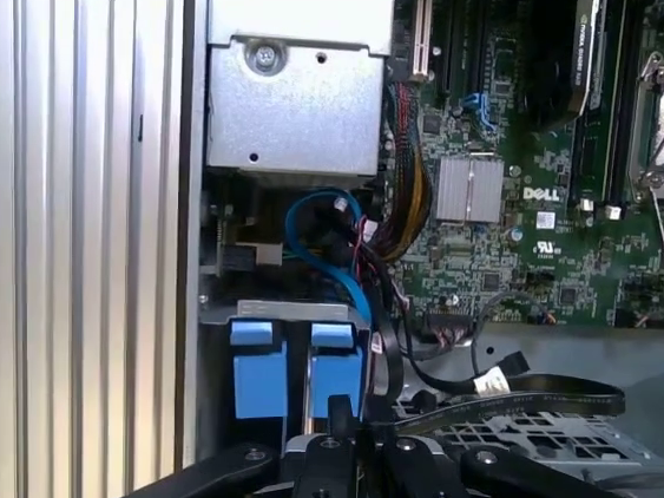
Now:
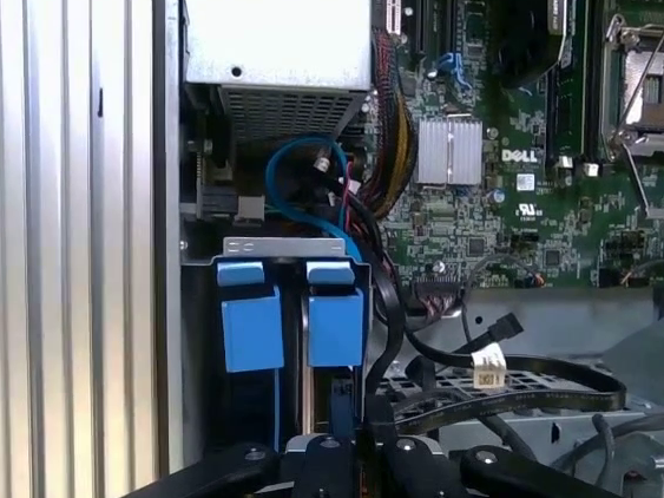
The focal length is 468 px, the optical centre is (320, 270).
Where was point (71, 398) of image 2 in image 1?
[106, 399]
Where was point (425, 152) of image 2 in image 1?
[445, 189]
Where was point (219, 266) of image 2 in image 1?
[234, 325]
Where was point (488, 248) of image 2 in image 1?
[503, 283]
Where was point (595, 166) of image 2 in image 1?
[617, 210]
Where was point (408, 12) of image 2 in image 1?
[436, 52]
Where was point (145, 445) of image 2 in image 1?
[170, 446]
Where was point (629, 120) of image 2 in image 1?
[659, 162]
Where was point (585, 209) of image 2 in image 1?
[605, 249]
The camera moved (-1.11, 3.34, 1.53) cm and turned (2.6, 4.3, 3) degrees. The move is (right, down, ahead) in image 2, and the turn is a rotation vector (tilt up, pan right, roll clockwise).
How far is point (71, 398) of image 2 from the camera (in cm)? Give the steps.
In image 1: (106, 399)
Lens distortion: small
Without the rotation = (106, 399) rotated by (-2.6, -4.3, -3) degrees = (67, 440)
Shift in y = 440 - 398 = 42 px
Pixels from centre = 440 - 270 = 170 px
Depth = (focal length · move down - pixels from centre · move ahead) / shift = (468 · 3.34 - 170 · 1.53) / 42 = (1563.12 - 260.1) / 42 = 1303.02 / 42 = 31.0 cm
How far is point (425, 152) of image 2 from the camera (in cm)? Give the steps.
In image 1: (445, 189)
Lens distortion: small
Without the rotation = (445, 189) rotated by (-2.6, -4.3, -3) degrees = (404, 207)
Shift in y = 207 - 152 = 55 px
Pixels from centre = 207 - 270 = -63 px
Depth = (focal length · move down - pixels from centre · move ahead) / shift = (468 · 3.34 - (-63) · 1.53) / 55 = (1563.12 - (-96.39)) / 55 = 1659.51 / 55 = 30.2 cm
